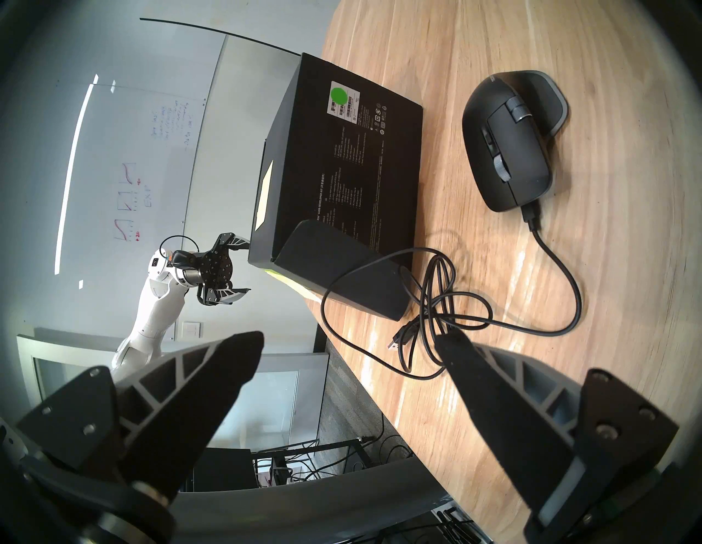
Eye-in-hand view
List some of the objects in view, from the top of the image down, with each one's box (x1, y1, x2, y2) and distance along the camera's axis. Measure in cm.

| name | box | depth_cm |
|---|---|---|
| whiteboard | [54, 21, 223, 337] | 159.9 |
| black cardboard box | [248, 54, 423, 320] | 25.8 |
| black computer mouse | [462, 71, 568, 212] | 16.0 |

